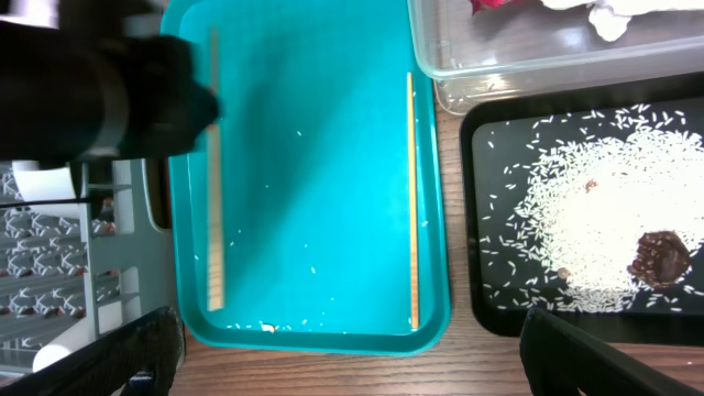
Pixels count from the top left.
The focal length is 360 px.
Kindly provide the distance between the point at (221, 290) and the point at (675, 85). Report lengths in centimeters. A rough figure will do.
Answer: 45 centimeters
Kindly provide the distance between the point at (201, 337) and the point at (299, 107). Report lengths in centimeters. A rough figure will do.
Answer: 28 centimeters
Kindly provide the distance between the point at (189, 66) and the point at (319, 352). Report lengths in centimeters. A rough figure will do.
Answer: 28 centimeters
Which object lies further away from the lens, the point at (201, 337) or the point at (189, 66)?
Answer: the point at (201, 337)
